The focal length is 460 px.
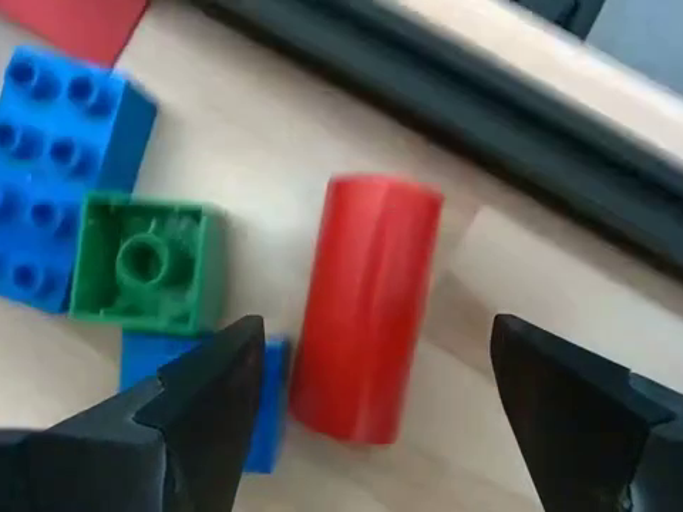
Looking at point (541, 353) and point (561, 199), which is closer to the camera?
point (541, 353)

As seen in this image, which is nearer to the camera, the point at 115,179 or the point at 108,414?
the point at 108,414

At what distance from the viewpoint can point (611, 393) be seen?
68mm

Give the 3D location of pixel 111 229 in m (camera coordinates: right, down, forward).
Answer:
(-0.059, -0.007, 0.116)

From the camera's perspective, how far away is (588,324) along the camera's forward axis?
12.7cm

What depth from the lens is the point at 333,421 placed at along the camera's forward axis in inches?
4.29

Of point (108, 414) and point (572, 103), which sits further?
point (572, 103)

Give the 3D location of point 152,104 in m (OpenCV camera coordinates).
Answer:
(-0.054, -0.043, 0.130)

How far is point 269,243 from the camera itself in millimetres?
131

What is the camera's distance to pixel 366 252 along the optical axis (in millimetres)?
108

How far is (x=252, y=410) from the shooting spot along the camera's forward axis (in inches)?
3.69

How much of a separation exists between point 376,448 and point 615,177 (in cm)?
9.5

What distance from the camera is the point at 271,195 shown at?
0.431 ft

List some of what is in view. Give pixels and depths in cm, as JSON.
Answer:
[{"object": "blue block", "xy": [51, 179], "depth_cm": 11.5}, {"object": "green block", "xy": [143, 262], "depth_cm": 11.4}, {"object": "red block", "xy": [364, 305], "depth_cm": 10.8}]

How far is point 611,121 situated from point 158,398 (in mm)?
117

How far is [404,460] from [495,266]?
0.060m

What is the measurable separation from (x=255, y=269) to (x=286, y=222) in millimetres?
16

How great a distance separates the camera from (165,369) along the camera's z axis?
75mm
